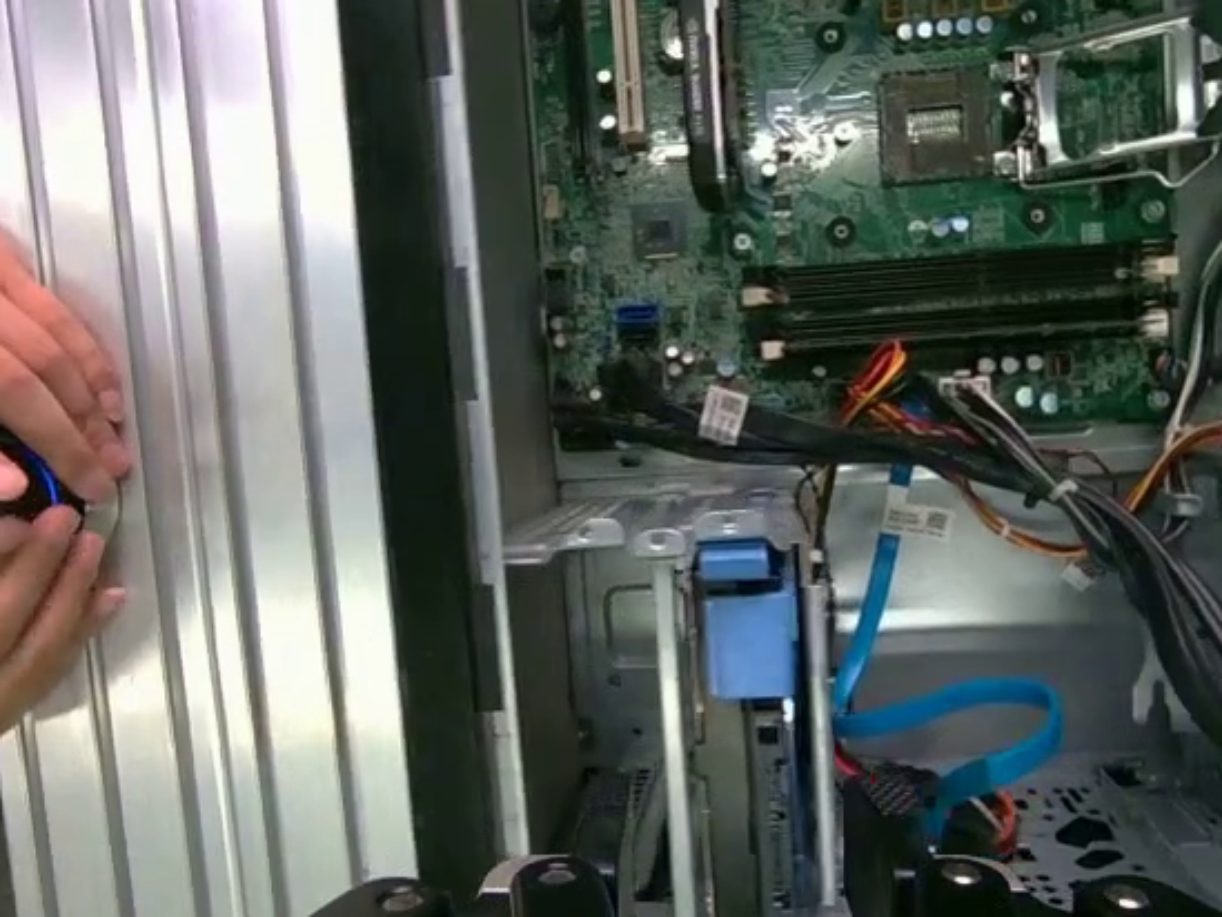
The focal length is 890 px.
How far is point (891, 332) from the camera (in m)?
0.34
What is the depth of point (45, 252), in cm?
40.0
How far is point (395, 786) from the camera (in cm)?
40.4
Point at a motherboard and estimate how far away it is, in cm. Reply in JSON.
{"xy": [777, 116], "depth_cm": 34.6}
